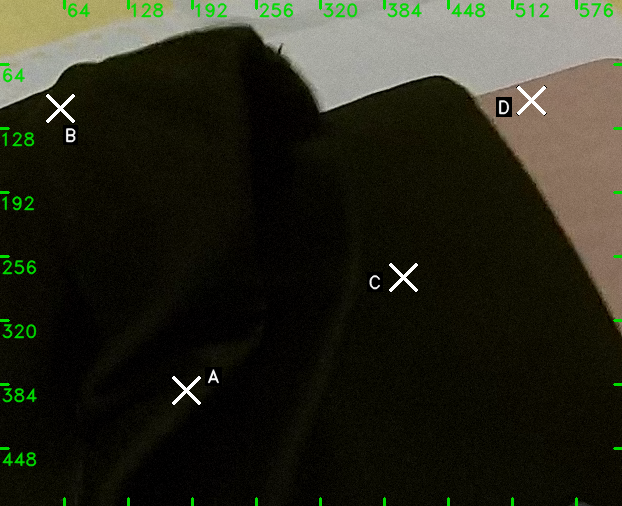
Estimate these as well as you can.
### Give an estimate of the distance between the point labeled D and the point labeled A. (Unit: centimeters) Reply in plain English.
The Euclidean distance from the point labeled D to the point labeled A measures 22.3 centimetres.

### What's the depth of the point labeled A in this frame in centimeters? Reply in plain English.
The scene depth at the point labeled A is 11.3 centimetres.

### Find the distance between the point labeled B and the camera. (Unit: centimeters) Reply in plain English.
Looking through the camera, the point labeled B is about 12.3 centimetres away.

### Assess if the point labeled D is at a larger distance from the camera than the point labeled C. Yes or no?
Yes.

